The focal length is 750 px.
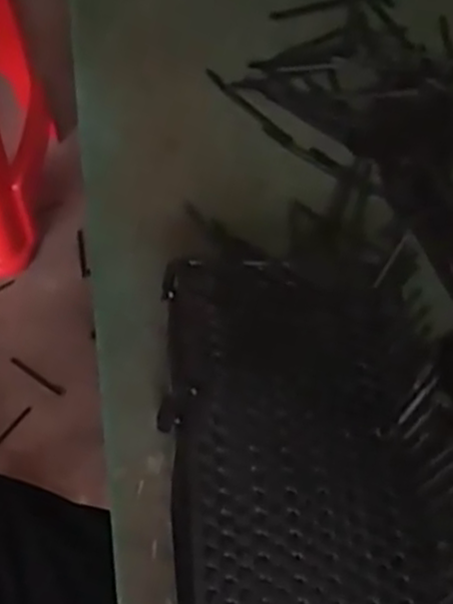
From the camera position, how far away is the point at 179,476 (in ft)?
1.357

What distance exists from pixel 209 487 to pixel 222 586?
5.3 cm

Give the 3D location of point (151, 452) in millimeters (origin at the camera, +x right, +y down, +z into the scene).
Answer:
(-50, 101, 490)

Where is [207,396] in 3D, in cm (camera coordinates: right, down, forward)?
(-1.2, 5.5, 43.0)

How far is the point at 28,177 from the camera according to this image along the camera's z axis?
1443 millimetres

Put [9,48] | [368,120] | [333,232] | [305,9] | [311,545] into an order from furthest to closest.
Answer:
[9,48] > [305,9] > [368,120] > [333,232] > [311,545]

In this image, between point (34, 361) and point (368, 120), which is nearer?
point (368, 120)

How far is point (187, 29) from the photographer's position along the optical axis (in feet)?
2.483

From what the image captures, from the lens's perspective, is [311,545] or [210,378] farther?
[210,378]

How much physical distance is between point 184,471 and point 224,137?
0.346 meters

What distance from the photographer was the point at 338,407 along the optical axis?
0.443 meters

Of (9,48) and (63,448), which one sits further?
(9,48)

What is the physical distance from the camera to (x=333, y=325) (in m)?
0.484

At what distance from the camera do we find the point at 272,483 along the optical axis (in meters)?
0.405

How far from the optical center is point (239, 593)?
37.4cm

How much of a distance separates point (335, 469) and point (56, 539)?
23.6 centimetres

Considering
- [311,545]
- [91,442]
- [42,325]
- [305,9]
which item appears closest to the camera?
[311,545]

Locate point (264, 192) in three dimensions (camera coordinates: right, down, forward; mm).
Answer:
(29, -86, 637)

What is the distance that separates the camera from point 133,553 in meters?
0.456

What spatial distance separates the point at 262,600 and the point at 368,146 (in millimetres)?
407

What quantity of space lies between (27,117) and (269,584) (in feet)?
4.058

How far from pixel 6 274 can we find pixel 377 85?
2.581 ft

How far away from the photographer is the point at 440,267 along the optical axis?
1.928 ft
